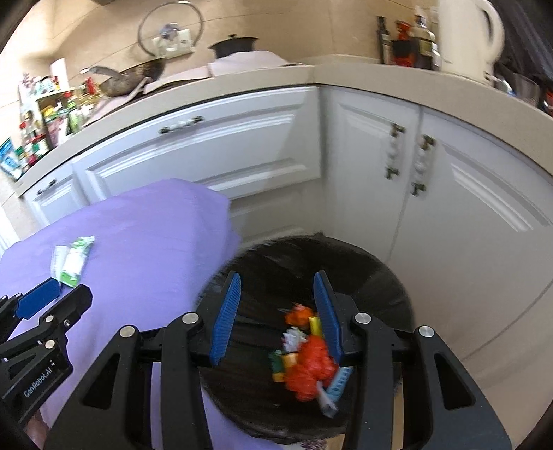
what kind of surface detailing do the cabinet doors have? They have raised rectangular panels with molded edges.
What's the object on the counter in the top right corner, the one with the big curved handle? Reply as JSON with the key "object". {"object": "white pitcher"}
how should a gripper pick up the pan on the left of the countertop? Grip it firmly by its handle and keep it level as you lift.
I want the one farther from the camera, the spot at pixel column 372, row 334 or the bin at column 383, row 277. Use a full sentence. In terms of distance to the camera, between the spot at pixel column 372, row 334 and the bin at column 383, row 277 the larger belongs to the bin at column 383, row 277.
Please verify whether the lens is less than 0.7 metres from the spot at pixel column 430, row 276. Yep
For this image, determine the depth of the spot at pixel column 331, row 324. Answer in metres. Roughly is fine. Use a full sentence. From the viewpoint of this photo, the spot at pixel column 331, row 324 is 0.08 metres away.
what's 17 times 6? 17 times 6 is 102.
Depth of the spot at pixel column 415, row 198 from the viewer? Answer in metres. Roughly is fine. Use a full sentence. The camera is separated from the spot at pixel column 415, row 198 by 0.37 metres.
